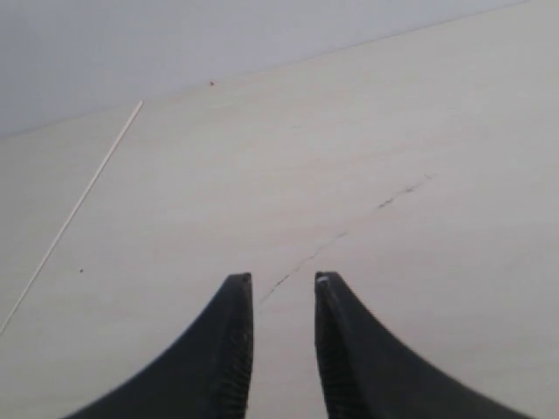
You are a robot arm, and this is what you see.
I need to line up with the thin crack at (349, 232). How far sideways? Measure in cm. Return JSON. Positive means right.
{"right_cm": 5.7}
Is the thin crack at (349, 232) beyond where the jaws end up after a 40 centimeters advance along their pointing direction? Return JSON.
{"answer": false}
